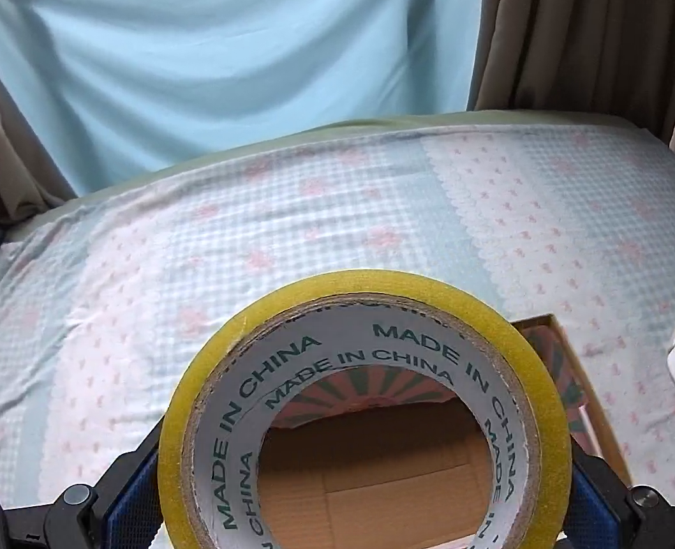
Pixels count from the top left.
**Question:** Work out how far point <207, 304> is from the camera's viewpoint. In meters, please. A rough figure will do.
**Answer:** 0.48 m

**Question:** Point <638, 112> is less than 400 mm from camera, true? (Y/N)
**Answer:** N

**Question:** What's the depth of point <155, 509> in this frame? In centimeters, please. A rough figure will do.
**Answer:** 8 cm

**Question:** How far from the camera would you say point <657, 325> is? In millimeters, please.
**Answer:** 354 mm

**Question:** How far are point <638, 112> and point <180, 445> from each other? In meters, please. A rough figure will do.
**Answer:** 1.07 m

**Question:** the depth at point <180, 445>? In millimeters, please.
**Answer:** 80 mm

